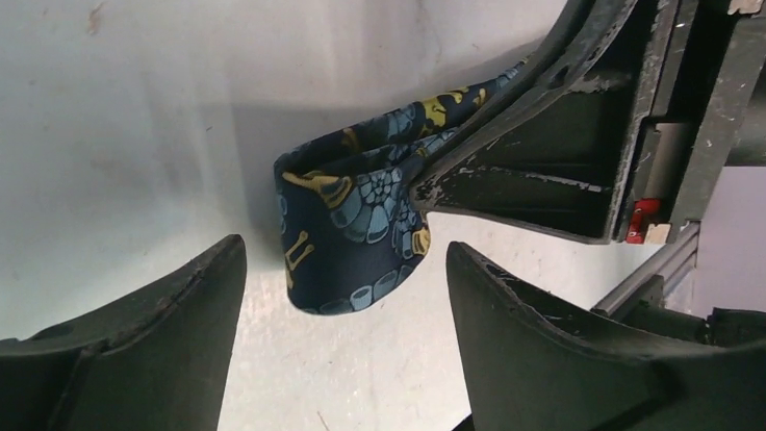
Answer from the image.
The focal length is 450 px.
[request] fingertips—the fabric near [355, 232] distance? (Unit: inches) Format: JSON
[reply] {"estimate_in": 0.3}
